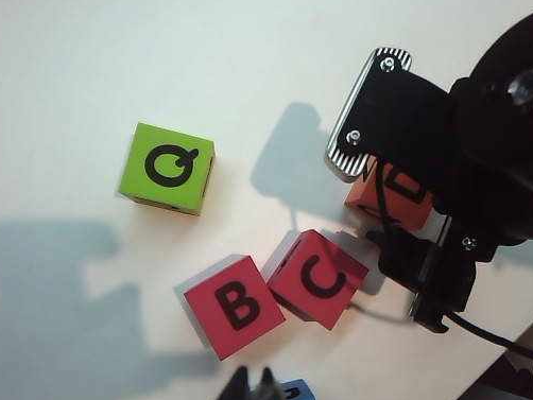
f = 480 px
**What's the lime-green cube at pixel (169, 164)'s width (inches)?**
2.1 inches

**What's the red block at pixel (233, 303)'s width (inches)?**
1.9 inches

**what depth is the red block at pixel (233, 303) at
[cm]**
32.1 centimetres

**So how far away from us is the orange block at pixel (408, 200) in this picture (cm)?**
33.3 centimetres

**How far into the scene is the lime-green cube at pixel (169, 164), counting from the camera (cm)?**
32.7 centimetres

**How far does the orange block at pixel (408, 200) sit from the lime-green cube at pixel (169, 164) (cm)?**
16.5 centimetres

